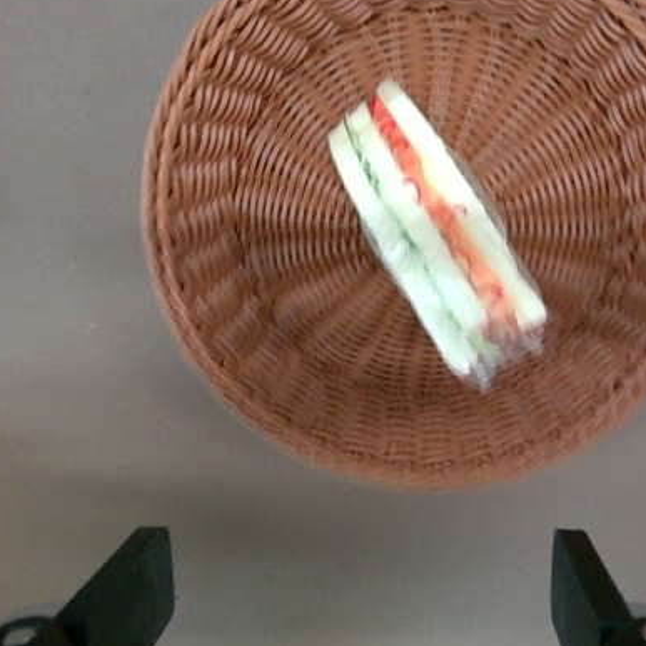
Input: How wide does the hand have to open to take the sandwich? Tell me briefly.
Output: Best guess: 0.052 metres.
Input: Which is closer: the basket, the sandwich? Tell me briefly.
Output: Looks like the sandwich.
